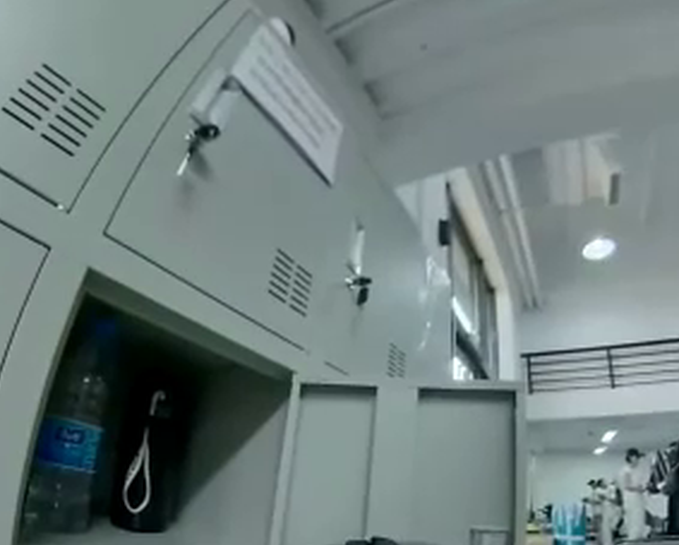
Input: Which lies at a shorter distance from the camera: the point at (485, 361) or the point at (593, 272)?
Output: point at (485, 361)
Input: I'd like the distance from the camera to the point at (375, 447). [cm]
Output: 34
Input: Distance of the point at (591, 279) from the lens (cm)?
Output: 559
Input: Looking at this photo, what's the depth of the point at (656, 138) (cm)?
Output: 339
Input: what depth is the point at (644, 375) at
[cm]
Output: 456
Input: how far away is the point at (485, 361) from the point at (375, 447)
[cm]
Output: 481
